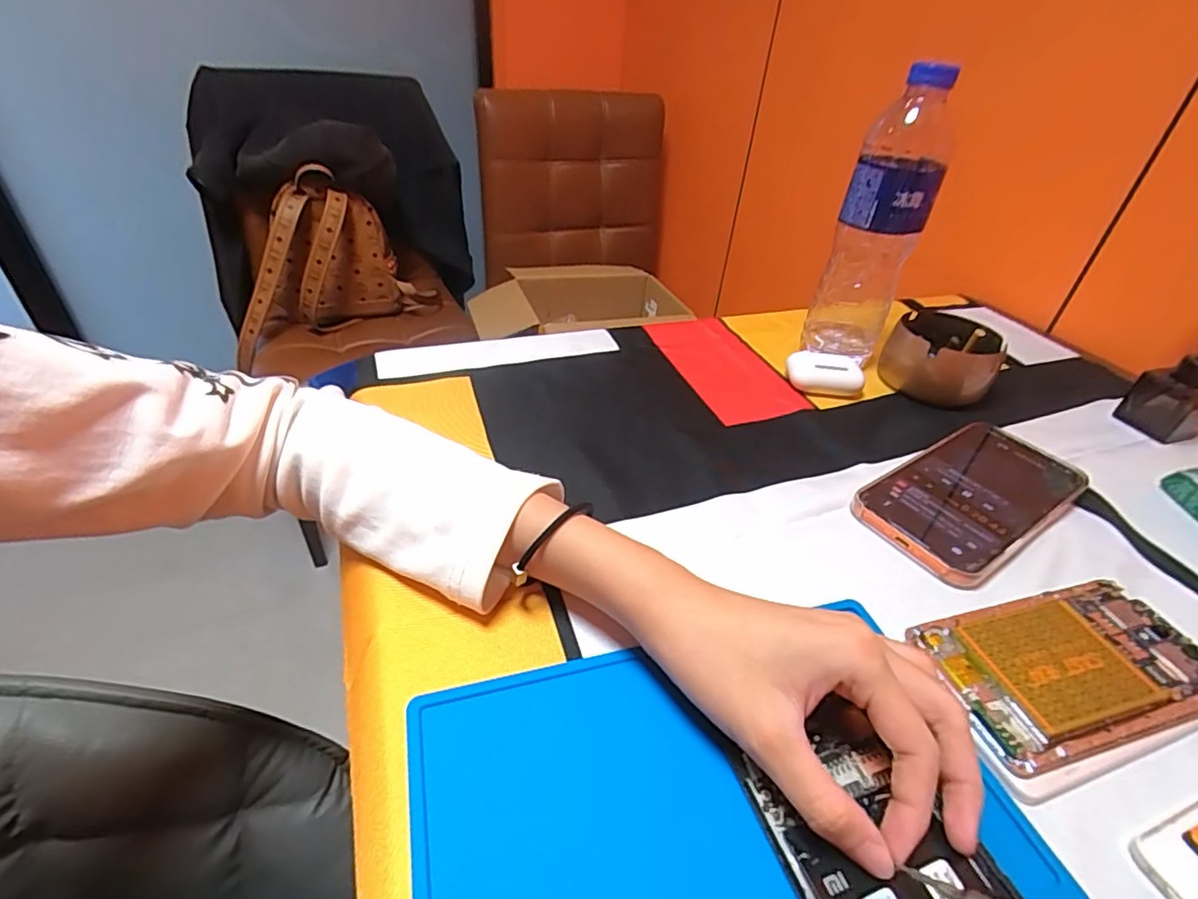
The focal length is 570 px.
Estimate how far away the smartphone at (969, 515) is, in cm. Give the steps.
Edge pixels: (851, 510), (1087, 478)
Real size parallel to the image plane ≈ 15.6 cm
Apparent size = √((1087 − 851)² + (510 − 478)²) = 238 px
Distance = focal length × real size / apparent size = 570 × 15.6 / 238 = 37.4 cm
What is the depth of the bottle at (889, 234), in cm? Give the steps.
Edge pixels: (938, 61), (833, 354)
Real size parallel to the image plane ≈ 25.3 cm
Apparent size = √((938 − 833)² + (354 − 61)²) = 311 px
Distance = focal length × real size / apparent size = 570 × 25.3 / 311 = 46.4 cm
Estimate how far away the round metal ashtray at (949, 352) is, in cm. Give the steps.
Edge pixels: (888, 336), (996, 379)
Real size parallel to the image plane ≈ 9.9 cm
Apparent size = √((996 − 888)² + (379 − 336)²) = 116 px
Distance = focal length × real size / apparent size = 570 × 9.9 / 116 = 48.6 cm
